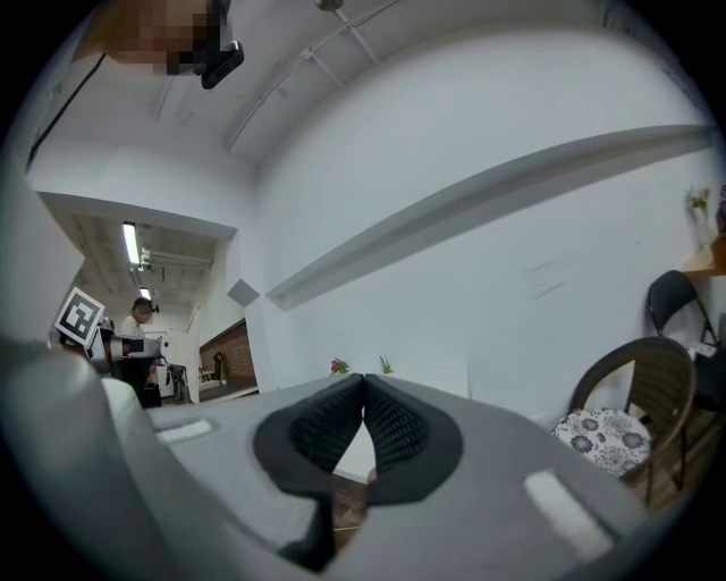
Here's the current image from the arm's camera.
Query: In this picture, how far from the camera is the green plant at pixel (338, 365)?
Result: roughly 909 mm
